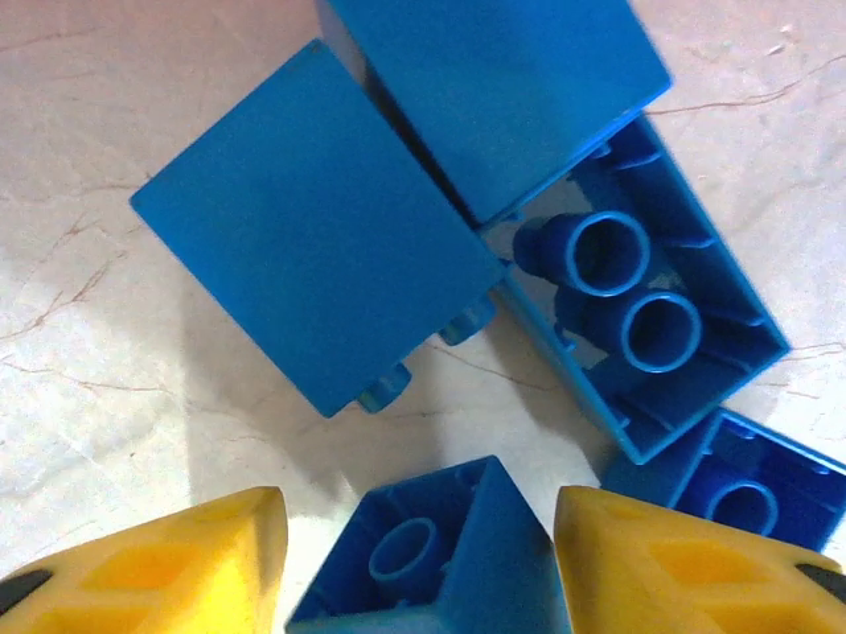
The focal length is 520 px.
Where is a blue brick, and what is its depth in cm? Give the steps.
Location: (300, 210)
Edge pixels: (222, 118), (417, 346)
Size in pixels = √((417 - 222)² + (346 - 118)²) = 300 px
Physical size ≈ 3.8 cm
Depth = focal length × physical size / size in pixels = 520 × 3.8 / 300 = 6.6 cm
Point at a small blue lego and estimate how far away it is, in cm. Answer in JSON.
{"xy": [401, 551], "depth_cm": 8.5}
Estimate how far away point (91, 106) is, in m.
0.090
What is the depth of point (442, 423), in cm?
10.5
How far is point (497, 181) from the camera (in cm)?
6.7
